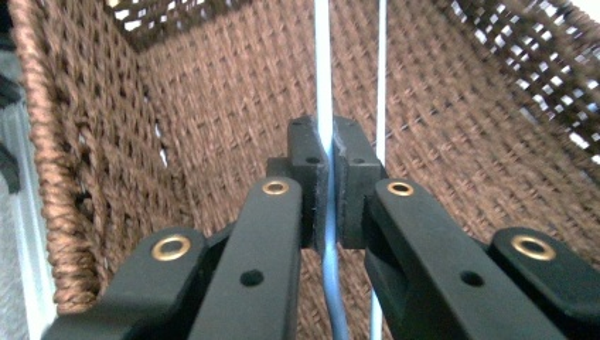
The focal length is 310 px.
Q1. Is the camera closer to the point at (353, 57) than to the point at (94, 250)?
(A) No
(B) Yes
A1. A

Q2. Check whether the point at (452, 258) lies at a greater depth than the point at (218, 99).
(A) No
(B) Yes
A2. A

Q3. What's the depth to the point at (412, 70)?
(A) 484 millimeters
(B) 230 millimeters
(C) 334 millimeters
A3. B

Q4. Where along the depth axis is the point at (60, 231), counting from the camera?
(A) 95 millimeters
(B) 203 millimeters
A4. A

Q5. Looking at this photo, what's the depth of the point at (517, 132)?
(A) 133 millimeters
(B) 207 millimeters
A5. B

